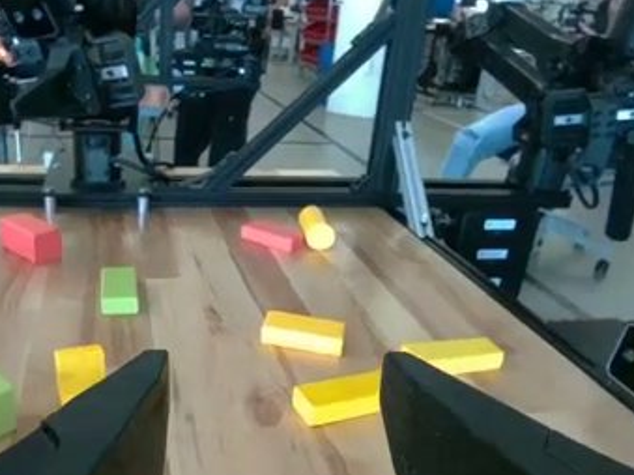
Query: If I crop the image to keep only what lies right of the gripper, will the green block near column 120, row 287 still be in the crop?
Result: no
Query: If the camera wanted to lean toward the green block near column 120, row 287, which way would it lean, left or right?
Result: left
